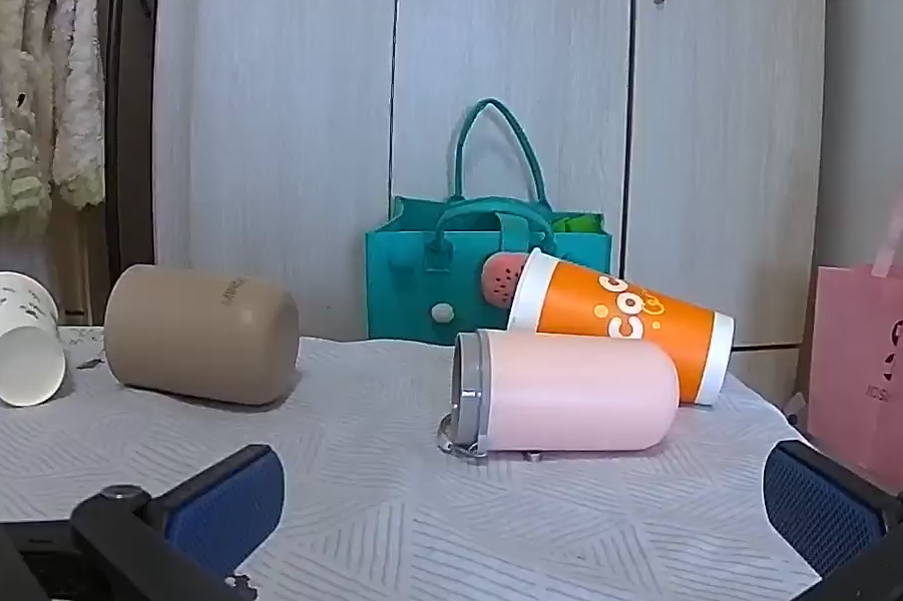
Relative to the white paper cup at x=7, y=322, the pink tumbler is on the right in the image.
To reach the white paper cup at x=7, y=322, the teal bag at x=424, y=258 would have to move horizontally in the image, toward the left.
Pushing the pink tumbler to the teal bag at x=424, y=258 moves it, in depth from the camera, farther
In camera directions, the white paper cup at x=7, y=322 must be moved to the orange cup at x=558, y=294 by 32cm right, 2cm up and 9cm forward.
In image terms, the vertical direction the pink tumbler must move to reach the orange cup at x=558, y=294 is up.
